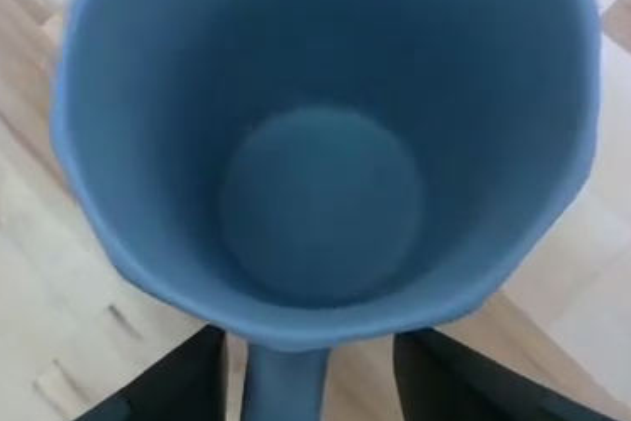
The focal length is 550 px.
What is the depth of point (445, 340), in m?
0.095
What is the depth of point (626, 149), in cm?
17.3
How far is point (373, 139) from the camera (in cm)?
14.4
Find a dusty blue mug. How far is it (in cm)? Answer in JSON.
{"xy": [325, 100], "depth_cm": 14.5}
